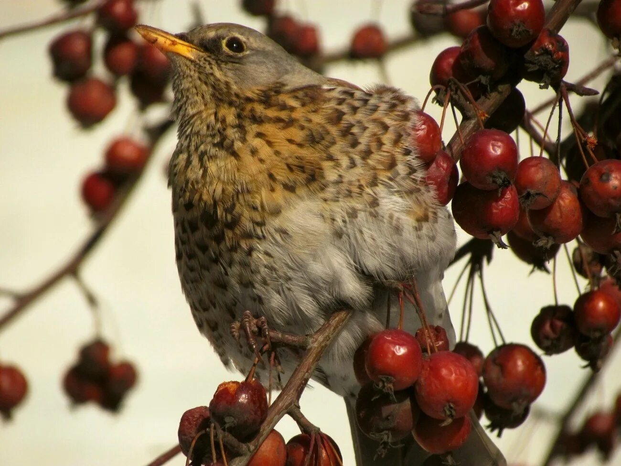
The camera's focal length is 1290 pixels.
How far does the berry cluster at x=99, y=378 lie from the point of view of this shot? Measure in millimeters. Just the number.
369
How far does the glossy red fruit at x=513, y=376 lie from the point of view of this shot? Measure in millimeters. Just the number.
286
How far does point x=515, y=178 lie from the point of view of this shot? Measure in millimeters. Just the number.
257
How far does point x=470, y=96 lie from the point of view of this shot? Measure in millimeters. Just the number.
260
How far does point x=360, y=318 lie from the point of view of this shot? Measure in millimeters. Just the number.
302
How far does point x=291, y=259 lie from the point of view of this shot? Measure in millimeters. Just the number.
297
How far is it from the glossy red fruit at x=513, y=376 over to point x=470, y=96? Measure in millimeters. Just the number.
66
